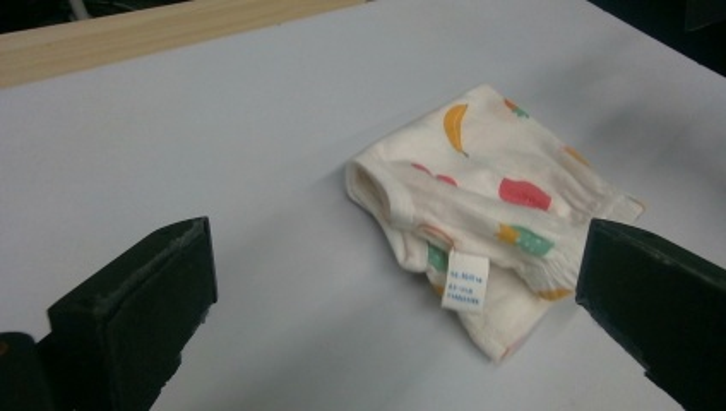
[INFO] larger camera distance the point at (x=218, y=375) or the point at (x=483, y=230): The point at (x=483, y=230).
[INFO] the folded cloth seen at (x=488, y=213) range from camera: 18.8 cm.
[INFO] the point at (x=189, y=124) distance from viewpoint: 23.6 cm.
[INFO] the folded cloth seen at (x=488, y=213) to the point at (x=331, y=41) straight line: 21.5 cm.
